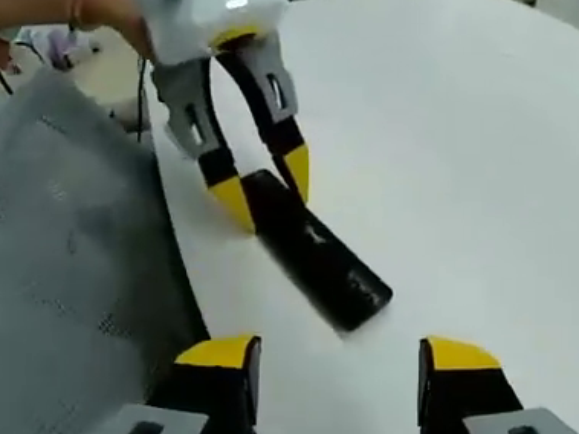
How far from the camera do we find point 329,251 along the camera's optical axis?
8.62 inches

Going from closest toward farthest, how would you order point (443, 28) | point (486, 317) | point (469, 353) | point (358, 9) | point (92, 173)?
point (469, 353)
point (486, 317)
point (92, 173)
point (443, 28)
point (358, 9)

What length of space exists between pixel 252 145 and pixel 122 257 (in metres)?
0.172

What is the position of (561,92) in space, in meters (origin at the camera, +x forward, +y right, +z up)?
(0.318, 0.393, 0.173)

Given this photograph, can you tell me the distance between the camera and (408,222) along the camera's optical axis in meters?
0.240

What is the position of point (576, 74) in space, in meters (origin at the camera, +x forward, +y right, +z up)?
(0.347, 0.490, 0.235)

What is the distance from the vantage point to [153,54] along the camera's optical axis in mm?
176

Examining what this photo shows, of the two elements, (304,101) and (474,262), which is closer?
(474,262)

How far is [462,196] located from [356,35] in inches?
14.46

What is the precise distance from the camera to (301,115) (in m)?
0.343

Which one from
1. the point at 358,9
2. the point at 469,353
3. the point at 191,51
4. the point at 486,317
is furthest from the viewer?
the point at 358,9

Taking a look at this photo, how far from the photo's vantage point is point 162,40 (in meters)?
0.136

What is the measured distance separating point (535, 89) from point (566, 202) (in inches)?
8.63

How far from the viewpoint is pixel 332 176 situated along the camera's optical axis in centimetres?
28.1

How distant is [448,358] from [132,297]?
0.197 m

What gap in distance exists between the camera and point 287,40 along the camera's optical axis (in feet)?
1.603

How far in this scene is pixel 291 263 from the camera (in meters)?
0.230

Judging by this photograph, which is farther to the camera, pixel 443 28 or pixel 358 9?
pixel 358 9

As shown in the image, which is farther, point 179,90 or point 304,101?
point 304,101

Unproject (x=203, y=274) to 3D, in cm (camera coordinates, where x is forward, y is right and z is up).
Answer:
(24.0, -6.6, -4.5)

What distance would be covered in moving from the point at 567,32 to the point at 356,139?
72.3 cm

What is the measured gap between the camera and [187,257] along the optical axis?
0.823 feet
